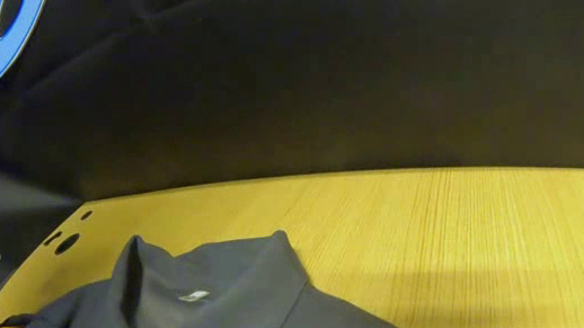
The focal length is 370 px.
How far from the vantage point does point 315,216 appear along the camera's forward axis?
0.307 m

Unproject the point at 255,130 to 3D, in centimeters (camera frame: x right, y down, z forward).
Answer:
(-3.8, -3.9, 36.4)

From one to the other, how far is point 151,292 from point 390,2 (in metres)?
0.301

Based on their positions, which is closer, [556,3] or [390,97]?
[556,3]

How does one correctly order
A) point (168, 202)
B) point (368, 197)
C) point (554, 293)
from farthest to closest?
point (168, 202) → point (368, 197) → point (554, 293)

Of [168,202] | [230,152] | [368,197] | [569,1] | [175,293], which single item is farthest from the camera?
[168,202]

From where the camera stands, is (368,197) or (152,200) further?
(152,200)

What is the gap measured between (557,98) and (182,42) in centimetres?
32.6

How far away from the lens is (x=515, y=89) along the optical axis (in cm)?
24.4

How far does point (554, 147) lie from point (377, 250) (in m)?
0.192

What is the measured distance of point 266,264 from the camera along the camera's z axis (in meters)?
0.240

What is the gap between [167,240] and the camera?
0.364m

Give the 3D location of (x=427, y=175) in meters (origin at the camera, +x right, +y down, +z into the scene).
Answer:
(0.123, 0.010, 0.317)

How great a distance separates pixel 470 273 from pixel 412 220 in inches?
3.00

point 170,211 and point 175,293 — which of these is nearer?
point 175,293

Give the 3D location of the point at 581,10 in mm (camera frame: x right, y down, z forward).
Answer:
(181, -146, 180)

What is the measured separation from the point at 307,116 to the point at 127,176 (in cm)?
30.5

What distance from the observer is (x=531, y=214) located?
0.732 ft

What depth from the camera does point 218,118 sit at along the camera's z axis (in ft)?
1.205

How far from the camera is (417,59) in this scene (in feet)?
0.856

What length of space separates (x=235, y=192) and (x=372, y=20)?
9.72 inches

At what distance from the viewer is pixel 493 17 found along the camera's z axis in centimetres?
21.5

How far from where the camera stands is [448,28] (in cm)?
23.5
